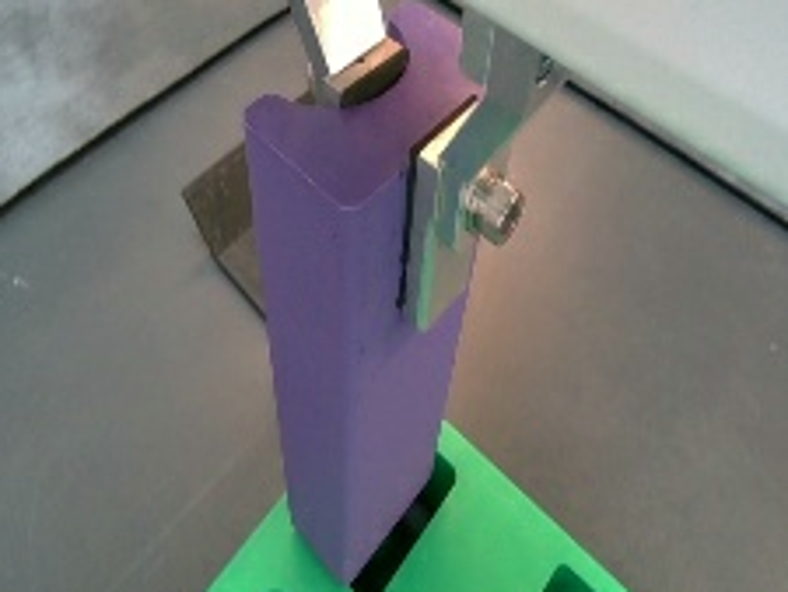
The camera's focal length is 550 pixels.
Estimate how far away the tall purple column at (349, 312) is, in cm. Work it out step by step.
Real size ≈ 14.2 cm
Edge pixels: (337, 576), (360, 107)
Size in pixels = sqrt((360 - 337)^2 + (576 - 107)^2) = 470 px
Distance = focal length * real size / size in pixels = 550 * 14.2 / 470 = 16.6 cm
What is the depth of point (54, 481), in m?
0.317
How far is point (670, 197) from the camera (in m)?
0.388
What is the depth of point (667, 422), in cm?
31.3
